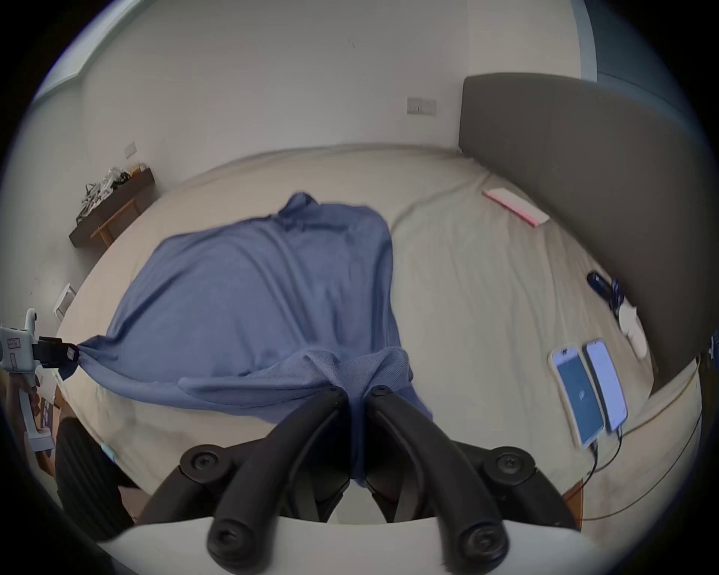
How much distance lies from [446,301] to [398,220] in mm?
231

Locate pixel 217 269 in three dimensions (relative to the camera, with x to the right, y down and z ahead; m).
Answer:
(-0.285, -0.037, 0.364)

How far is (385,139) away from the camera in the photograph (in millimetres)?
1084

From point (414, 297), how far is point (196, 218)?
0.72m

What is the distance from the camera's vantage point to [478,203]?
0.51 meters

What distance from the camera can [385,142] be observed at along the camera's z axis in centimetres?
109.5

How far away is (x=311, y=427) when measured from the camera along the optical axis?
0.211ft

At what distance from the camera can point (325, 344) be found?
9.88 inches

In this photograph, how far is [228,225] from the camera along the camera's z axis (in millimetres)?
473

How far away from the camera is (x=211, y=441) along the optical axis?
0.539ft

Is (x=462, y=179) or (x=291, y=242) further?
(x=462, y=179)

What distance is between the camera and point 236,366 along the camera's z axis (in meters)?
0.23

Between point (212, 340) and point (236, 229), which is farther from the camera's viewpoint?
point (236, 229)

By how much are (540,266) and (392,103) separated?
118.7cm

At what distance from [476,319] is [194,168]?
1.80 m

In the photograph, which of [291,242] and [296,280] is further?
[291,242]

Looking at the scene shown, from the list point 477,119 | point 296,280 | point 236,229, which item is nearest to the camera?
point 296,280

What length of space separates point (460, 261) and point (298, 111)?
125.6cm

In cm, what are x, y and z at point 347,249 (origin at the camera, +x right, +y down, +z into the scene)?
(-2.2, -6.8, 37.4)

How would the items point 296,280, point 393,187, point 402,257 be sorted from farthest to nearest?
point 393,187, point 402,257, point 296,280

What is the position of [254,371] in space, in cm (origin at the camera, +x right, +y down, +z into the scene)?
(-13.0, 10.3, 22.8)

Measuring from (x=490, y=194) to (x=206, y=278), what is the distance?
2.642 feet

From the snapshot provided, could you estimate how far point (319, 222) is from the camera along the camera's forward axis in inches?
16.39
